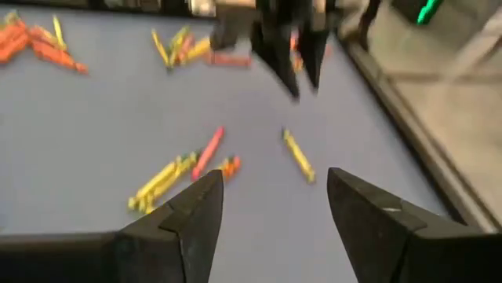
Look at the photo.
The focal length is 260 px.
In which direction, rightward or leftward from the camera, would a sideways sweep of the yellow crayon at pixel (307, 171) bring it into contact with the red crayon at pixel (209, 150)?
Leftward

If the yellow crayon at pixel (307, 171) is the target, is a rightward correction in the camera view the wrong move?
No

